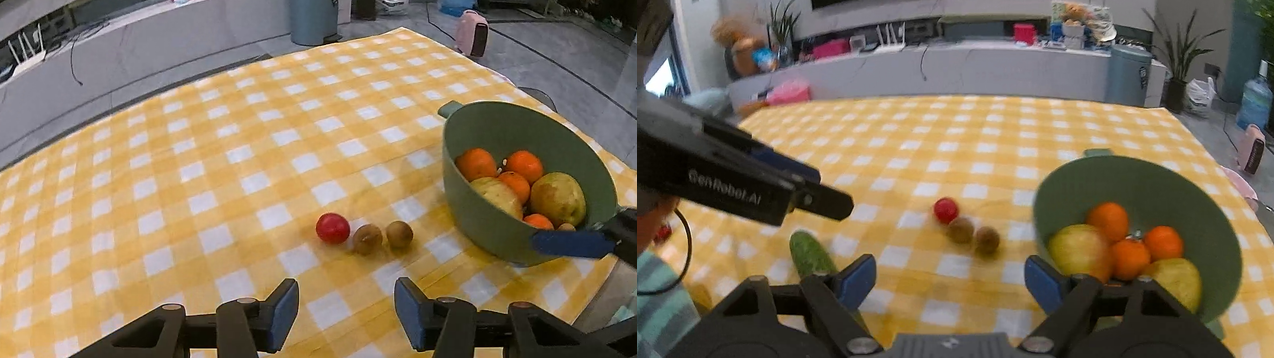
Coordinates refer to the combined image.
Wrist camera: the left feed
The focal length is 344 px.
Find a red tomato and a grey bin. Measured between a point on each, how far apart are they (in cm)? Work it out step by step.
Red tomato: at (332, 228), depth ~ 31.1 cm
Grey bin: at (314, 6), depth ~ 146.3 cm
Difference across the image ~ 99.9 cm
Depth difference = 146.3 - 31.1 = 115.2 cm
Straight-line distance = sqrt(difference across the image**2 + depth difference**2) = sqrt(99.9**2 + 115.2**2) = 152.5 cm
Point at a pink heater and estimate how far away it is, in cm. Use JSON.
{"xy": [472, 33], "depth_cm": 150.2}
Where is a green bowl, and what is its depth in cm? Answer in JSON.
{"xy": [466, 210], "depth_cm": 28.7}
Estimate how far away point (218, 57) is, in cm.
154.6
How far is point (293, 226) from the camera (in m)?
0.34
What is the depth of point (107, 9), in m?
1.26
